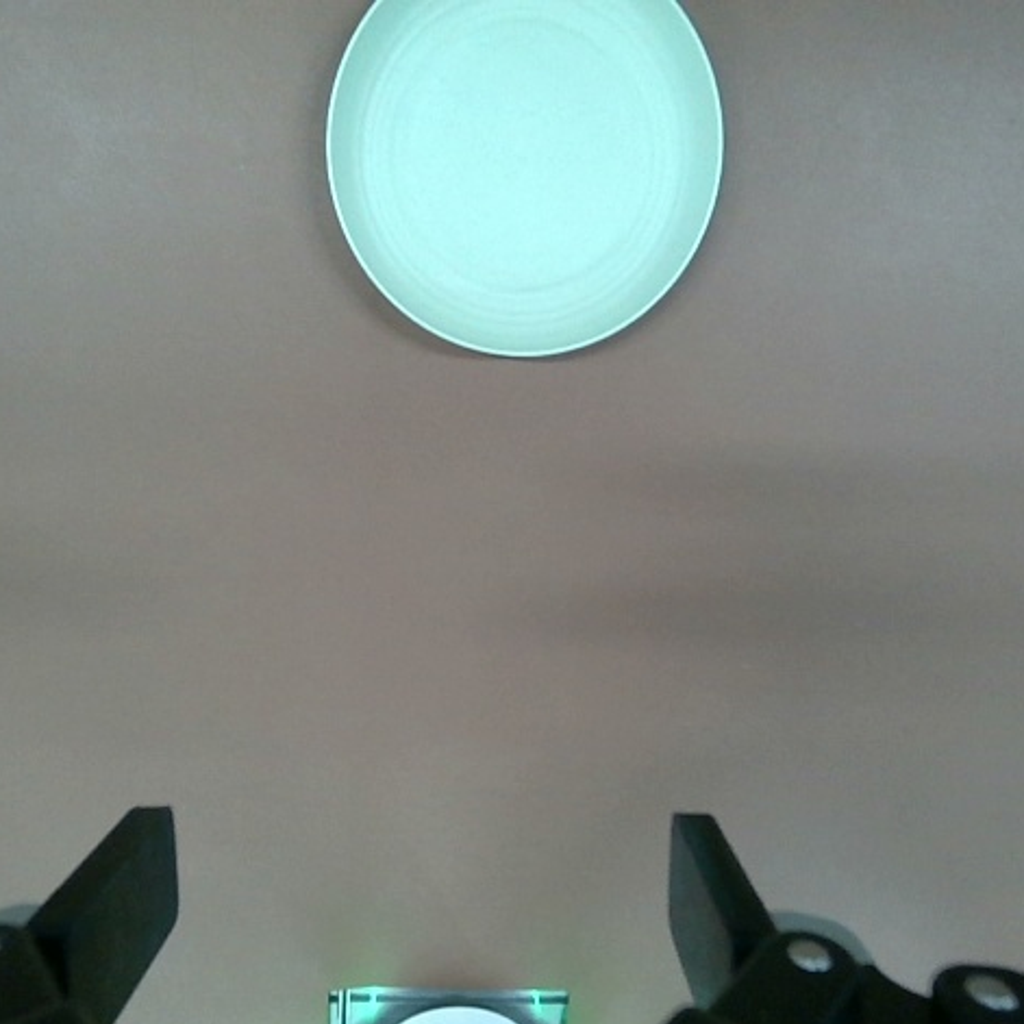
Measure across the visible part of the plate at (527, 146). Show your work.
Actual size ≈ 22.4 cm
Edge pixels: (331, 178), (718, 178)
Size in pixels = 718 - 331 = 387 px
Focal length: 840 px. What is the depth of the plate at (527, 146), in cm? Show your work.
Distance from the camera = focal length · actual size / size in pixels = 840 · 22.4 / 387 = 48.6 cm
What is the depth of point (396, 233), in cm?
49.8
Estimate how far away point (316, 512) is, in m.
0.557
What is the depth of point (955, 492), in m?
0.572
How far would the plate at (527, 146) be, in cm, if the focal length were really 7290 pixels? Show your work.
Distance from the camera = focal length · actual size / size in pixels = 7290 · 22.4 / 387 = 422.0 cm
